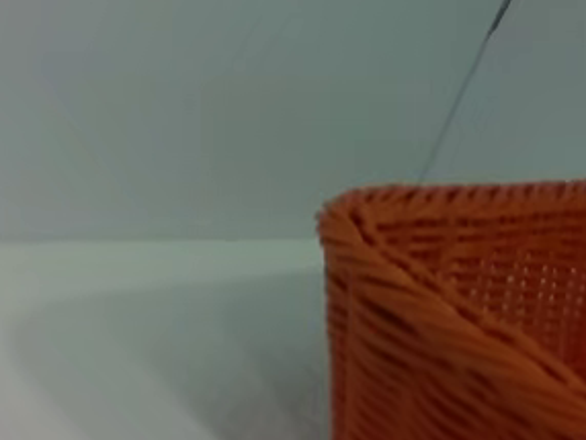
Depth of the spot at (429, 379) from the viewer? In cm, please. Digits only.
38.0

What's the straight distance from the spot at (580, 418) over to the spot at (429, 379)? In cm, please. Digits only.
5.2

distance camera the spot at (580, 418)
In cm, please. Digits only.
34.3

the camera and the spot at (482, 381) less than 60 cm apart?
yep

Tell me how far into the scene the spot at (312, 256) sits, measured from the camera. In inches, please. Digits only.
23.8

